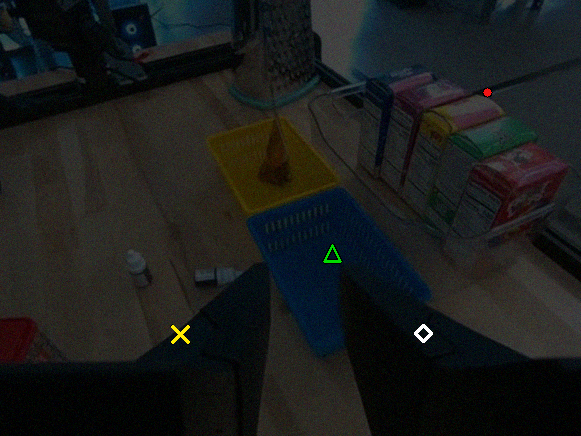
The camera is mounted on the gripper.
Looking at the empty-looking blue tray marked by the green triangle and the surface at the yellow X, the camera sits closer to the surface at the yellow X.
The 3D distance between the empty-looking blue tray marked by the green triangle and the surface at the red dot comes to 2318 mm.
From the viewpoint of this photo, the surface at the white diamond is 66 mm away.
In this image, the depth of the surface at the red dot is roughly 2321 mm.
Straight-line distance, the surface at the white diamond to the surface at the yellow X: 41 mm.
